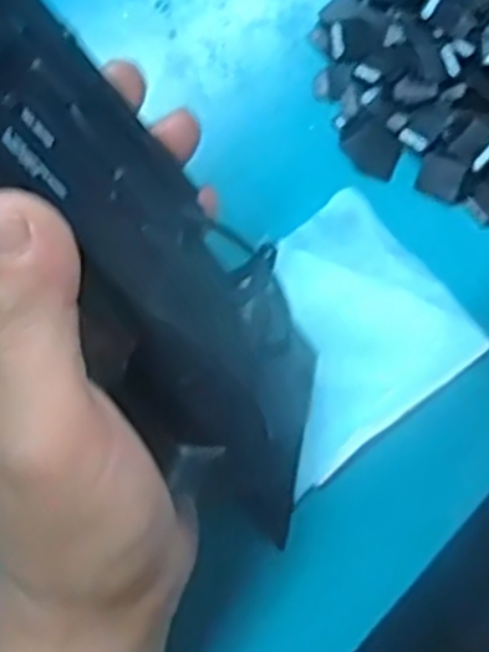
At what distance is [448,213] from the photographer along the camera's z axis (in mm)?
317

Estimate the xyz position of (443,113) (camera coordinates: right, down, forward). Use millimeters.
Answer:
(70, -75, 316)

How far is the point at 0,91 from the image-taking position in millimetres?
194

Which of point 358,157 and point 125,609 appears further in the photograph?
point 358,157

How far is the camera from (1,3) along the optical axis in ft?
0.670

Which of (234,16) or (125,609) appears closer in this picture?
(125,609)

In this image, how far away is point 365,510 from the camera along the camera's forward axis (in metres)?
0.298

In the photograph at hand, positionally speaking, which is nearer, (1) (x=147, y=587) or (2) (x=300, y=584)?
(1) (x=147, y=587)

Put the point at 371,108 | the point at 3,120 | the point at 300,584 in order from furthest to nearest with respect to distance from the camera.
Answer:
the point at 371,108 > the point at 300,584 > the point at 3,120

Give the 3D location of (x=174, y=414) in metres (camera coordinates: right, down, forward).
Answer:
(-0.017, 0.021, 0.223)

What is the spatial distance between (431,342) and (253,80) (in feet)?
0.364

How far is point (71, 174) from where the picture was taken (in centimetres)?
20.4

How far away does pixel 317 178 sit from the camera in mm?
314

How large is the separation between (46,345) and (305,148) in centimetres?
16.7

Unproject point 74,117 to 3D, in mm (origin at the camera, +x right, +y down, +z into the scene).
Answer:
(-42, -52, 212)

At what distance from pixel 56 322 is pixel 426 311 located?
0.532 ft

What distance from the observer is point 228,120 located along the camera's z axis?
0.315m

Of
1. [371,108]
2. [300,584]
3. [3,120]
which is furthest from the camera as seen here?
[371,108]

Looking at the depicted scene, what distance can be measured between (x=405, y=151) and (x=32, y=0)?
0.506 ft

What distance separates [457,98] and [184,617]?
19.3cm

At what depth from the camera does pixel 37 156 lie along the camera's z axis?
19.5cm

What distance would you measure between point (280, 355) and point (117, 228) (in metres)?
0.069

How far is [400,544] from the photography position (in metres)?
0.300
